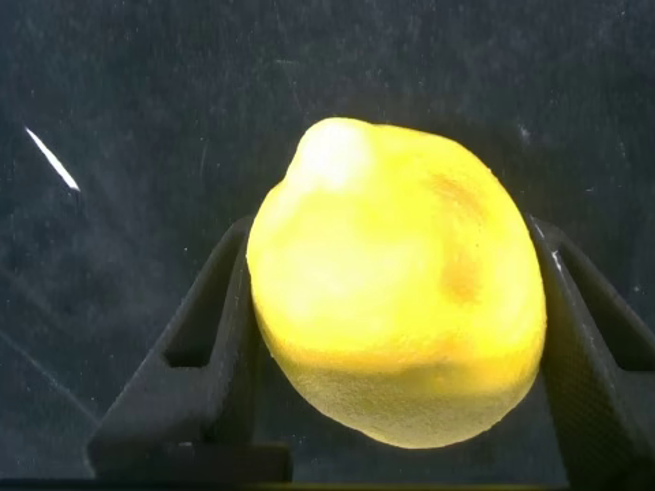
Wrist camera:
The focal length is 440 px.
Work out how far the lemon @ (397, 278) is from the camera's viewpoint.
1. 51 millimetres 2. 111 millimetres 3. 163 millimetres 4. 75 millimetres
4.
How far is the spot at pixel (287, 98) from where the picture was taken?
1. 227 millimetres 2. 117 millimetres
2.
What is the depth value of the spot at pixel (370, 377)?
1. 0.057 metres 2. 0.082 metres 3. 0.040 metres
2.
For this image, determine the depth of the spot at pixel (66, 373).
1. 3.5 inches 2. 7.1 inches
2.
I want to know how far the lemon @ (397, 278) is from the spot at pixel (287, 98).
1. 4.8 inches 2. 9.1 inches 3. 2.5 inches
3.
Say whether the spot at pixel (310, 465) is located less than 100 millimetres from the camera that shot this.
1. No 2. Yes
1.
